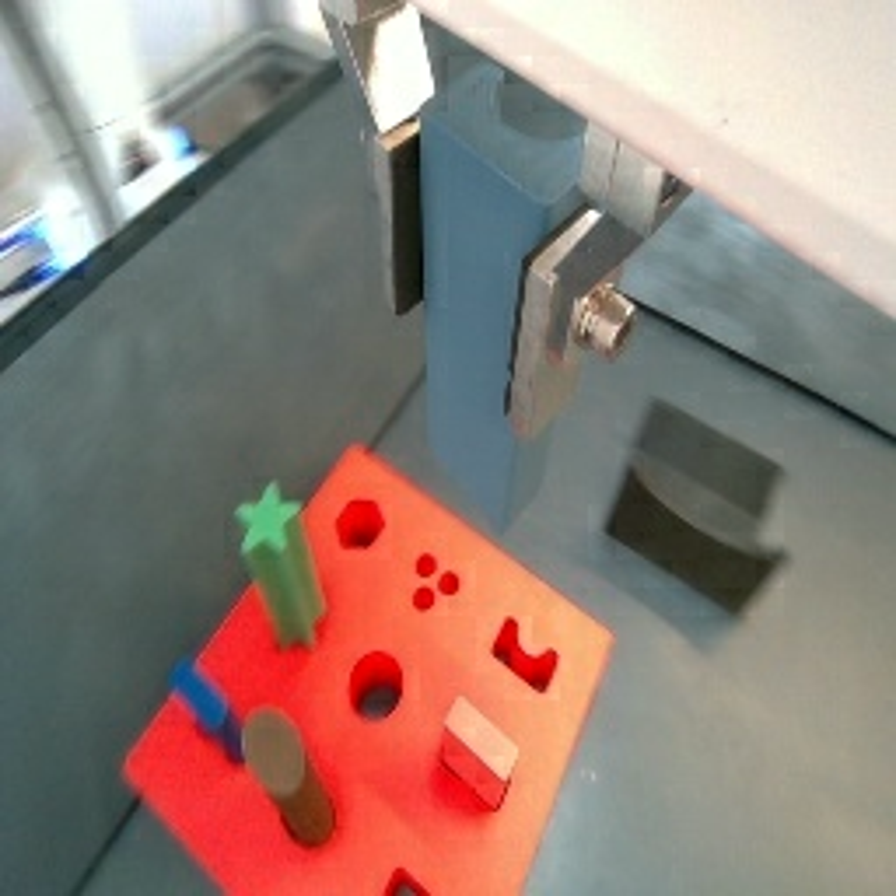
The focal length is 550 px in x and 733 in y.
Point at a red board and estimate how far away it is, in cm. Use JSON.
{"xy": [411, 586], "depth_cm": 39.5}
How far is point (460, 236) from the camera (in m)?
0.14
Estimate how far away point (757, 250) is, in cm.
55.8
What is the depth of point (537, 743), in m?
0.35
